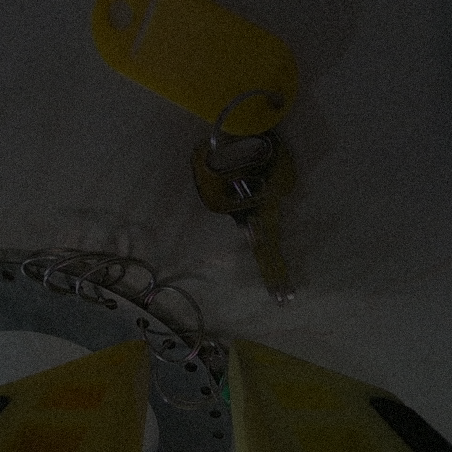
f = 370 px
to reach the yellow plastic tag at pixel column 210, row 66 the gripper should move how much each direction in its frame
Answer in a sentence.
The three-part move needed to put the fingertips on the yellow plastic tag at pixel column 210, row 66 is 0.4 cm right, 6.7 cm up and 2.0 cm forward.
